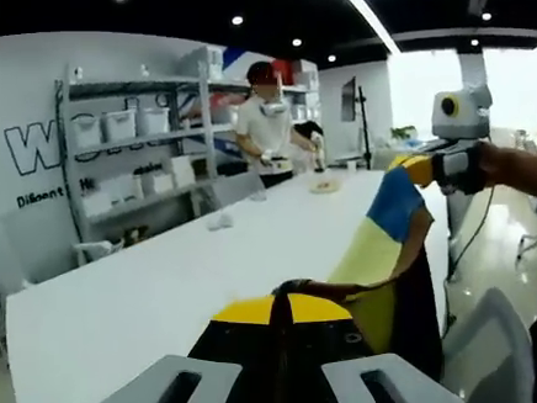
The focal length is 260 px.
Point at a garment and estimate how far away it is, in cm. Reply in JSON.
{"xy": [270, 132], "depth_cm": 197.9}
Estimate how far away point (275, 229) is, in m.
1.107
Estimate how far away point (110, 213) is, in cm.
179.4
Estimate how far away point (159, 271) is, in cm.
80.1
